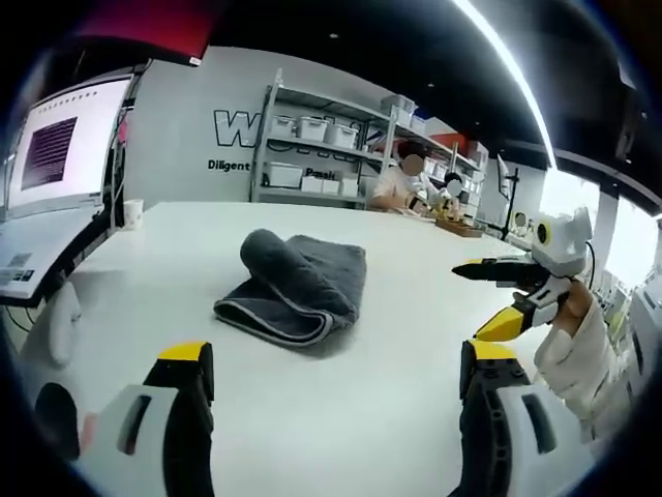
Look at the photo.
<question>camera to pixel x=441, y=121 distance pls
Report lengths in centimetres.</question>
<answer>345.0</answer>
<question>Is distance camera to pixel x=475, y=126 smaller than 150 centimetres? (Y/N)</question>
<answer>N</answer>
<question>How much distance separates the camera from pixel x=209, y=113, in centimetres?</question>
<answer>186.4</answer>
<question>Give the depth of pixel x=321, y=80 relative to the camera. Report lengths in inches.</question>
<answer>91.2</answer>
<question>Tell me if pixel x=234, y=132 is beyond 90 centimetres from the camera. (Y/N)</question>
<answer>Y</answer>
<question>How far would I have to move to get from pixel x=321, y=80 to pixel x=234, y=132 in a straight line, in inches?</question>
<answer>54.1</answer>
